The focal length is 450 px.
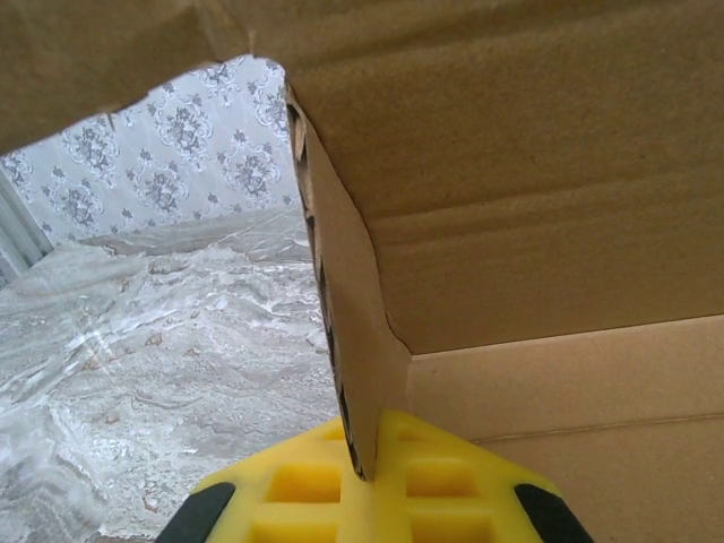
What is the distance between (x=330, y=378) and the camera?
0.265 metres

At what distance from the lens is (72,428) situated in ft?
0.882

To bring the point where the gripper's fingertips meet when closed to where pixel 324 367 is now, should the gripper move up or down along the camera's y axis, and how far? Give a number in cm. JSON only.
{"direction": "down", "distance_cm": 2.3}

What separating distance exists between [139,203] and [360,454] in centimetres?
56.5

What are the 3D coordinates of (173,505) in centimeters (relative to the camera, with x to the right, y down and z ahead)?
(-9.3, 11.2, 21.1)

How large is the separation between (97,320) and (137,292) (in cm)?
4.1

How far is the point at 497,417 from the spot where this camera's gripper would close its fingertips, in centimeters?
9.9

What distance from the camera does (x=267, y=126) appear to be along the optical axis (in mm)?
487

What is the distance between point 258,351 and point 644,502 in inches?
8.82

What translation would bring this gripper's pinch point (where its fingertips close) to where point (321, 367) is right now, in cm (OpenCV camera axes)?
(-2.9, 2.3, 18.0)

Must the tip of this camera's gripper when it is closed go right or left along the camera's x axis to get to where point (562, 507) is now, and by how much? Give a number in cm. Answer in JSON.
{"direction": "right", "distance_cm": 2.4}

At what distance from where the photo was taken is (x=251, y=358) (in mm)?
293

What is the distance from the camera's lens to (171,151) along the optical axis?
506 millimetres

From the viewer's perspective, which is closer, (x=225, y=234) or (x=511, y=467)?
(x=511, y=467)

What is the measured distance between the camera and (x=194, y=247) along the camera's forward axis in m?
0.460

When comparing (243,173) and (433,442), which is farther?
(243,173)

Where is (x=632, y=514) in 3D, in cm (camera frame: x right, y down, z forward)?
(9.3, 8.5, 15.4)

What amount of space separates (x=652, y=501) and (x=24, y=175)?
666 mm

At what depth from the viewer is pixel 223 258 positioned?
0.425 meters

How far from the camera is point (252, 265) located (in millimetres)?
402

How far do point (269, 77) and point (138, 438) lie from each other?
0.365m

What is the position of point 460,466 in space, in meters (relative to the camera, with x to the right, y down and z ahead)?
(0.015, 0.030, 0.069)

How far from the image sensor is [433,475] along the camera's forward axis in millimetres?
70

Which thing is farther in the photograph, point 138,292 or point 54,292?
point 54,292

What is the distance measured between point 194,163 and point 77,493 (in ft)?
1.236

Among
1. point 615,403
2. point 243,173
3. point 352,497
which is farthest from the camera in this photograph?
point 243,173

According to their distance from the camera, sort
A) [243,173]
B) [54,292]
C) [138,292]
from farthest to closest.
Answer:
[243,173] > [54,292] > [138,292]
